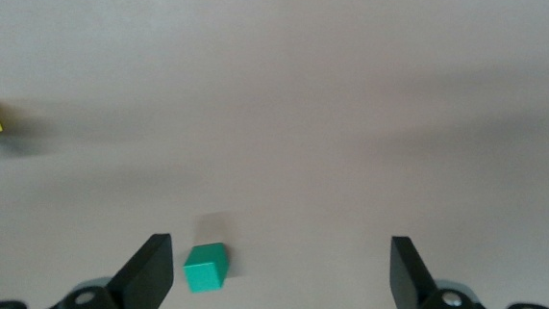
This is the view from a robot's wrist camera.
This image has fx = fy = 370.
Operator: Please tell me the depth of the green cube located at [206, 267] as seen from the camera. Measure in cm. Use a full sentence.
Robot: In camera coordinates, the green cube located at [206, 267] has a depth of 55.0 cm.
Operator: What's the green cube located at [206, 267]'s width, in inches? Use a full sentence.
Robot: From the image, the width of the green cube located at [206, 267] is estimated at 2.6 in.
